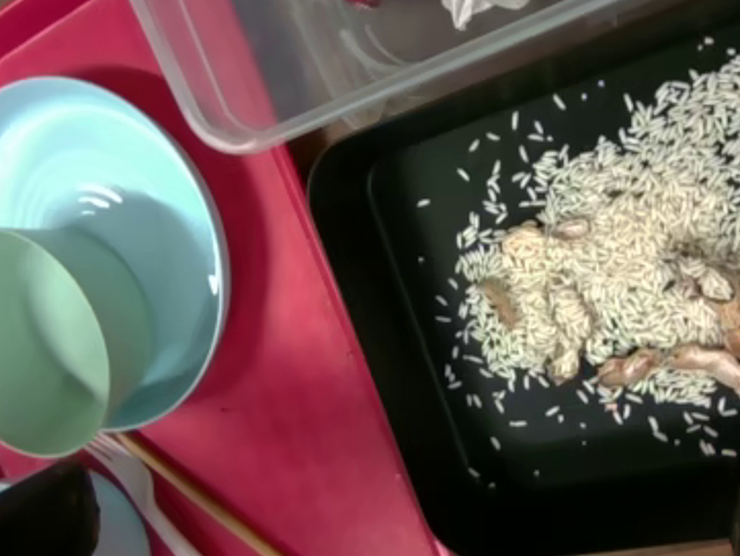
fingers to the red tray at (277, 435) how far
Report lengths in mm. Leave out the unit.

263

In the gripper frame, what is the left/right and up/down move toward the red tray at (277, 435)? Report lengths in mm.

71 to the left and 157 down

